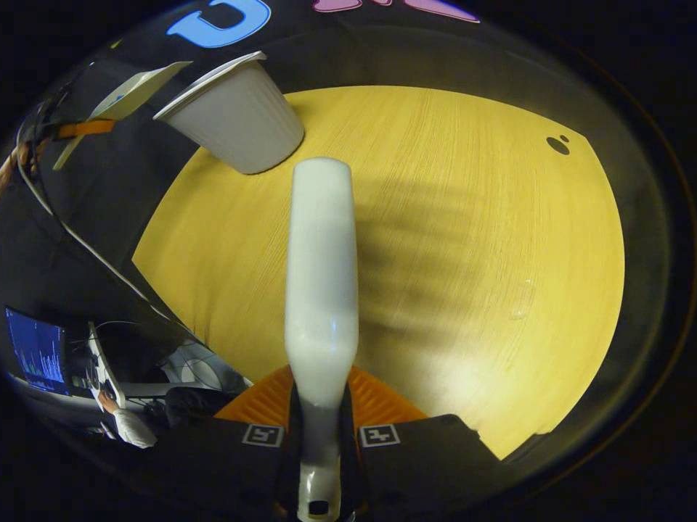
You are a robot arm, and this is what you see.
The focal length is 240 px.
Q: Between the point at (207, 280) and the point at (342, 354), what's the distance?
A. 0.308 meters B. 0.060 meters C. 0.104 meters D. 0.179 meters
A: A
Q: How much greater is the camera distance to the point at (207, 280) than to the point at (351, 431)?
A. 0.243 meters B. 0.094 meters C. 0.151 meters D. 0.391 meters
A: A
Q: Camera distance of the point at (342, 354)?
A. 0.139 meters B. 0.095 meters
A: B
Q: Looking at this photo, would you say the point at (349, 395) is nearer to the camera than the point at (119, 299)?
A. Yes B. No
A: A
